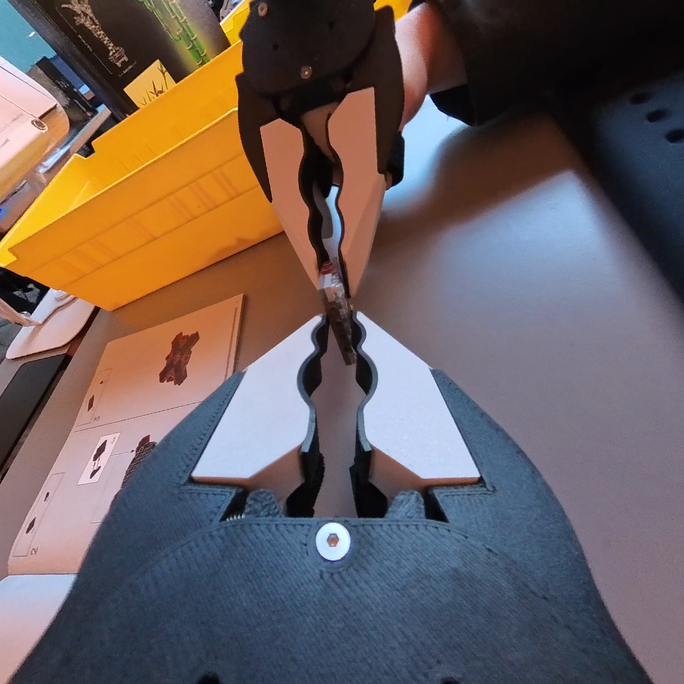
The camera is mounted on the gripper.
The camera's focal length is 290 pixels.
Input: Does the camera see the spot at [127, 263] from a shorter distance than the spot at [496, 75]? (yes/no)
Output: No.
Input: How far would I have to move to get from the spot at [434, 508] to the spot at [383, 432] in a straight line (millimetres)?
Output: 20 millimeters or so.
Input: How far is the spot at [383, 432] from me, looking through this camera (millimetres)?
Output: Roughly 74 millimeters.
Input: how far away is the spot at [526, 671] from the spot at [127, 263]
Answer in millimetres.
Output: Somewhere around 363 millimeters.
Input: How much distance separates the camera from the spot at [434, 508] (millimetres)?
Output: Around 61 millimeters.
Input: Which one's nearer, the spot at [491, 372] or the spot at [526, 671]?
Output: The spot at [526, 671], by the look of it.
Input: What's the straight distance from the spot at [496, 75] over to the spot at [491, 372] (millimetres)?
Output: I get 213 millimeters.
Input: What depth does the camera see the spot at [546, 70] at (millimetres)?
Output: 202 millimeters or so.
